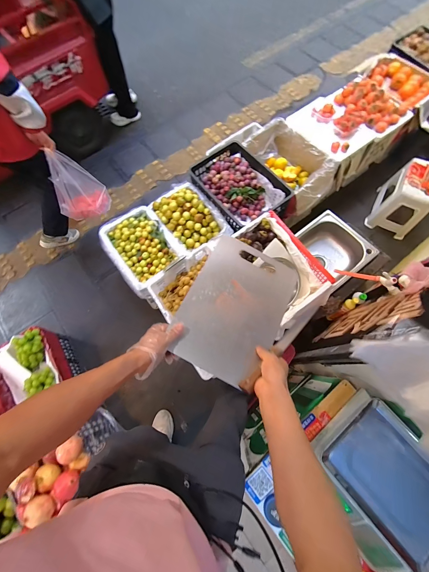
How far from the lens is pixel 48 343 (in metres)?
1.269

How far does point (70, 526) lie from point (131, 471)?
14.9cm

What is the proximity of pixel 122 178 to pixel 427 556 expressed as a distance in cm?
248.8

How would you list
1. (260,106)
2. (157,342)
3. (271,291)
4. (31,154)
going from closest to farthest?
(157,342), (271,291), (31,154), (260,106)

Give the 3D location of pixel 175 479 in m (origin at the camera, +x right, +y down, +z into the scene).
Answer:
(-0.080, 0.401, 0.504)

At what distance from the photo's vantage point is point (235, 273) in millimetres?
635

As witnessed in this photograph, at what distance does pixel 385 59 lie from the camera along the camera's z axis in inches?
68.27

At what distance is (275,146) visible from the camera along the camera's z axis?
159.1 centimetres

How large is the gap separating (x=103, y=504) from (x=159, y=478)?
10.9 centimetres

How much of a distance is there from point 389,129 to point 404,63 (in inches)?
28.51

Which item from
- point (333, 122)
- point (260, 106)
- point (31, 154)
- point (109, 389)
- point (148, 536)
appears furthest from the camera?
point (260, 106)

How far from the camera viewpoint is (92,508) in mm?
406

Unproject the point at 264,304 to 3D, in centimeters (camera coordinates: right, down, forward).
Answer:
(12.9, 4.8, 62.3)

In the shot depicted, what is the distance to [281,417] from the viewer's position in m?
0.436

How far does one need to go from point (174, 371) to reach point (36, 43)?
7.535 ft

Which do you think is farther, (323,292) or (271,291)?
(323,292)

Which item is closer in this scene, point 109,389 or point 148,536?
point 148,536

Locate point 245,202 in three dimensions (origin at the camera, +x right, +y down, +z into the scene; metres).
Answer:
(0.176, -0.470, 1.375)

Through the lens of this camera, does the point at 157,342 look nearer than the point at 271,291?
Yes

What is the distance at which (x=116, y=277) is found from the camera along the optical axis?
171.9cm

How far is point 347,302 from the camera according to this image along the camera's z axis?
1.272 meters

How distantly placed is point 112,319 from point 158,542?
1561mm

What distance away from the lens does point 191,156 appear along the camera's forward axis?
79.29 inches
